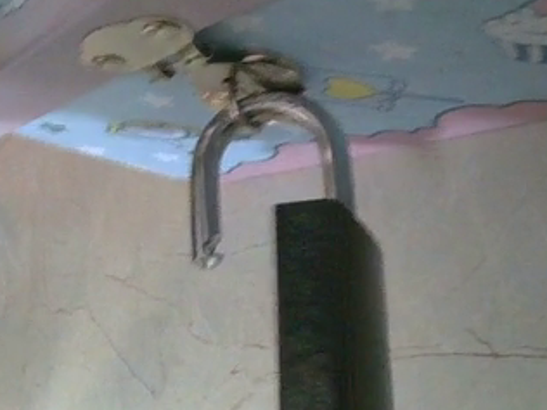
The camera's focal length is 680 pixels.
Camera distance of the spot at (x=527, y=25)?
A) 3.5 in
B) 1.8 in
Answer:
A
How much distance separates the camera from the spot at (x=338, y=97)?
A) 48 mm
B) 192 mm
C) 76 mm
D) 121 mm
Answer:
D
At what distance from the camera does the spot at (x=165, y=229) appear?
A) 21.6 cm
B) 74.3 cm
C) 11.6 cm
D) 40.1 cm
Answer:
A
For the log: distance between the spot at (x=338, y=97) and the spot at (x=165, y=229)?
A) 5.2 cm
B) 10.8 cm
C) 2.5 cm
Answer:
B
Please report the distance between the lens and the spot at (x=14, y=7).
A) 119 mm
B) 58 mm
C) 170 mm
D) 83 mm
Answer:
A
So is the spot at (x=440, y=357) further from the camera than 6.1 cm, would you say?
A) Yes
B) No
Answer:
A
